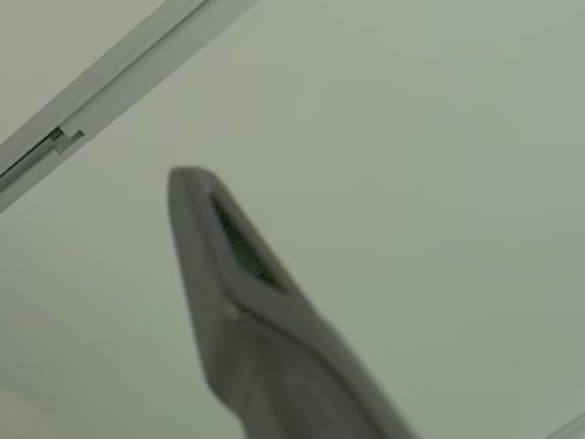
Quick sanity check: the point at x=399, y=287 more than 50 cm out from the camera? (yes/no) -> yes
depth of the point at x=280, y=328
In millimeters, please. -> about 84 mm
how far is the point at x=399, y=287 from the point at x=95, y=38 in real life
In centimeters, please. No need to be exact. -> about 58 cm
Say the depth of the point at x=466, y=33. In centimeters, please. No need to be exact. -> about 92 cm
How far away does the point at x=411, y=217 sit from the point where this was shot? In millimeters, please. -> about 1042 mm
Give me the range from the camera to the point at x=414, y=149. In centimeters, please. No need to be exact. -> about 98 cm
